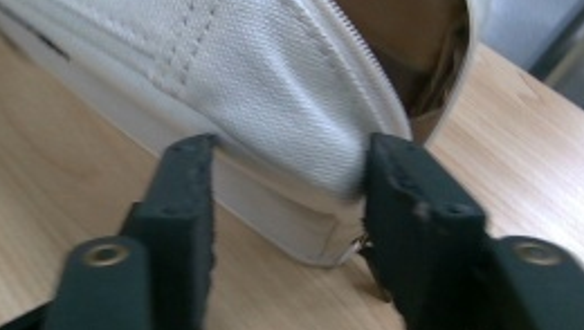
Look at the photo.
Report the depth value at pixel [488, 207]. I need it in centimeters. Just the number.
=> 22.4
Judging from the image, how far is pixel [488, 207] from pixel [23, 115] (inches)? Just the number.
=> 8.0
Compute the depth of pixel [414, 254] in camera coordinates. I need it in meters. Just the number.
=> 0.080
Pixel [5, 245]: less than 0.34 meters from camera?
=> Yes
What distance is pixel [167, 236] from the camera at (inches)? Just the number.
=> 2.8
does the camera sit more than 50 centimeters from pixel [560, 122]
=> No
